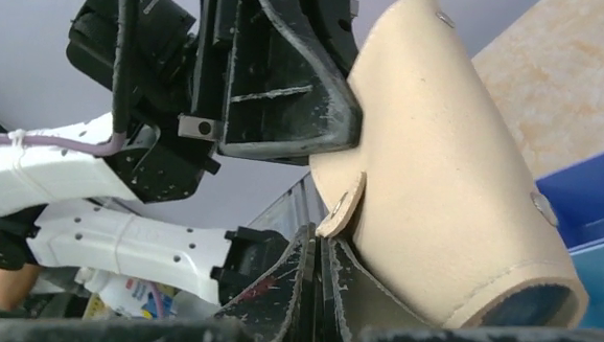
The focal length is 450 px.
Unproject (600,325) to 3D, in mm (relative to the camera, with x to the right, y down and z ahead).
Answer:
(216, 112, 309)

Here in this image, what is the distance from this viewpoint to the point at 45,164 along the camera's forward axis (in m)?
0.37

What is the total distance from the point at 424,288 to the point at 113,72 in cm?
24.7

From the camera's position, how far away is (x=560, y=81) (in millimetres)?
482

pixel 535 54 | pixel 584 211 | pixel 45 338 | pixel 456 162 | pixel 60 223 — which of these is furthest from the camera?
pixel 535 54

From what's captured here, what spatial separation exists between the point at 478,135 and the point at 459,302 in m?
0.04

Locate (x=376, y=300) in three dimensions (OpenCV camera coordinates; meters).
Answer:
(0.014, 0.025, 0.086)

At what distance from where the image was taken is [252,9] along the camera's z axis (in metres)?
0.21

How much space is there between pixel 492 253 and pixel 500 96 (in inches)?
20.31

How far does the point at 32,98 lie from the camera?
2.264 ft

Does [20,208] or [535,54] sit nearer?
[20,208]

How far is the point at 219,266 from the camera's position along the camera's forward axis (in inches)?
17.94

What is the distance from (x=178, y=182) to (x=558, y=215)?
0.29 m

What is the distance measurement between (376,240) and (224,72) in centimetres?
12.6

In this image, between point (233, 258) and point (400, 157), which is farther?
point (233, 258)

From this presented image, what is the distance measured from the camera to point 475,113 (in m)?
0.11

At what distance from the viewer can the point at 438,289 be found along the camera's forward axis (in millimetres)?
95

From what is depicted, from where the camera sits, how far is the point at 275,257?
1.526 feet

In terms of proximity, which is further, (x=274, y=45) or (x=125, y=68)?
(x=125, y=68)

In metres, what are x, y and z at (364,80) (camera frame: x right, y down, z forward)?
(0.020, -0.029, 0.145)

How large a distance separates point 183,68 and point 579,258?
28.1 cm

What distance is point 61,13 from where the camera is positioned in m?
0.62

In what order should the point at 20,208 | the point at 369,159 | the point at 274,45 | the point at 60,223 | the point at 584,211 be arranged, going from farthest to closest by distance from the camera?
the point at 60,223
the point at 20,208
the point at 584,211
the point at 274,45
the point at 369,159
